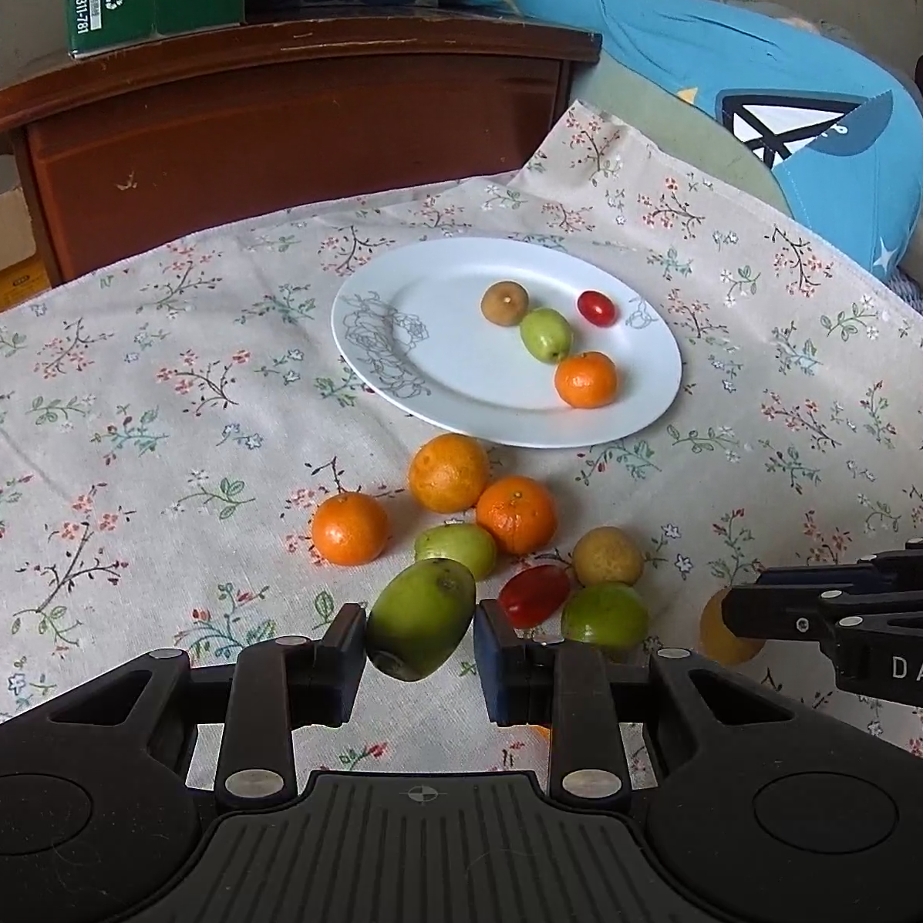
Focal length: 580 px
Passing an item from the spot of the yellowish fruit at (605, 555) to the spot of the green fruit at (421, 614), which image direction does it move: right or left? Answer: left
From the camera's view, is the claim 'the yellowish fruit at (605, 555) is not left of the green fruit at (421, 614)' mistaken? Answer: no
